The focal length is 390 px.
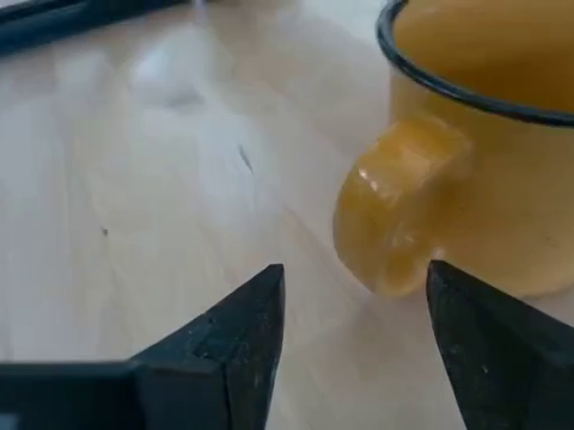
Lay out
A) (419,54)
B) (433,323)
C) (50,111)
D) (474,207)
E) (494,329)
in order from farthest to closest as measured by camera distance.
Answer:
(50,111) > (419,54) > (474,207) > (433,323) > (494,329)

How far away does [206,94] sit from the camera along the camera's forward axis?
29.9 cm

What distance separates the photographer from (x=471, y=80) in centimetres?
16.6

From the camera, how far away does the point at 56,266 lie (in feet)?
0.684

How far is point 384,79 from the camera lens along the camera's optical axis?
10.96 inches

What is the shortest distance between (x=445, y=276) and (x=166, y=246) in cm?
15.4

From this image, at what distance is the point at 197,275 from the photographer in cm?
19.0

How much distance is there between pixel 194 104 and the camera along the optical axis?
0.292 m

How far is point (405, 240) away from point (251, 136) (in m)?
0.155

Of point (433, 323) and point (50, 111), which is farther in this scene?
point (50, 111)

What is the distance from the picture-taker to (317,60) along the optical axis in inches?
12.17

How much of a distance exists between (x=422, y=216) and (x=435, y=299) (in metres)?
0.038

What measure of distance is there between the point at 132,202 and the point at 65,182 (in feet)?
0.183

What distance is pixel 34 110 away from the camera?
322mm

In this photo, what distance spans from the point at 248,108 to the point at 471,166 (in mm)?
195

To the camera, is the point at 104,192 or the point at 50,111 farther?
the point at 50,111

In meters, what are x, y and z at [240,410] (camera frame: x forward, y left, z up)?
(0.061, 0.007, -0.030)

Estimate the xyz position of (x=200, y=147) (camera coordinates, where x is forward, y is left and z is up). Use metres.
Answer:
(0.257, 0.055, 0.044)

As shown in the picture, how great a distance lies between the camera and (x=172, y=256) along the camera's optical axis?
20.0 centimetres

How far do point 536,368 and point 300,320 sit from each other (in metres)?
0.117

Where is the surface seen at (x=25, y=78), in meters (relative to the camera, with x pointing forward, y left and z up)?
(0.361, 0.230, 0.121)

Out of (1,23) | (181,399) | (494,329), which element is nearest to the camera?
(181,399)

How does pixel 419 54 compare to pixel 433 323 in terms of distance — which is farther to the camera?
pixel 419 54
